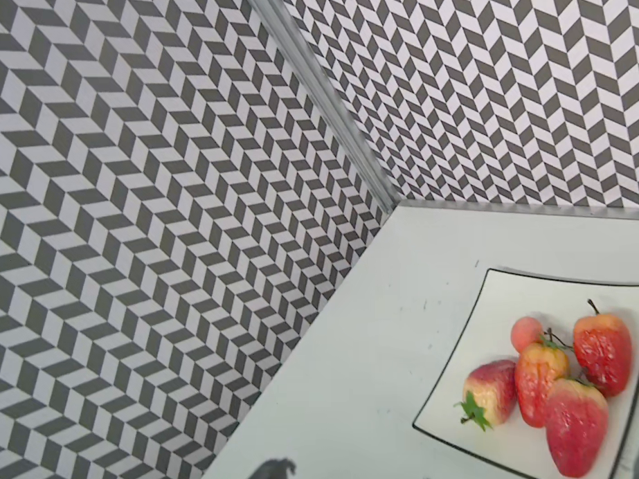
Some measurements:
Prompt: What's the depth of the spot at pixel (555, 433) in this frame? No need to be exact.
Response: Close to 15 inches.

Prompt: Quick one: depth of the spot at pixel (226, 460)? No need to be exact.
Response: The depth is 26 inches.

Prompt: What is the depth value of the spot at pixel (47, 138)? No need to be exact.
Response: 24 inches from the camera.

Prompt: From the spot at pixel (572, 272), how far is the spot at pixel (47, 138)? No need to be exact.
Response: They're about 25 inches apart.

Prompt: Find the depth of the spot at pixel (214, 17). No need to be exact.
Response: 27 inches or so.

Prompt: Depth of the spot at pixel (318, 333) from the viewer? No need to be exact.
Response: 28 inches from the camera.

